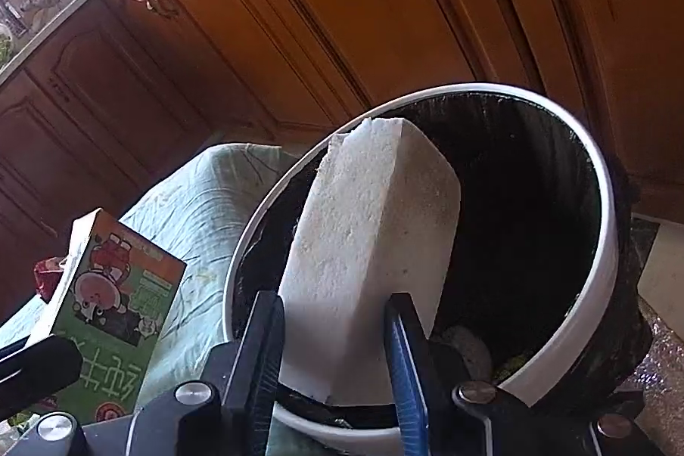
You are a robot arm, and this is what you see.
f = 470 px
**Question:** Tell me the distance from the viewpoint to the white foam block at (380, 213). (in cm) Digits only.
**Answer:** 12.7

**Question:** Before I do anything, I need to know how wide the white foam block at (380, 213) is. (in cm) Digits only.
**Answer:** 4.8

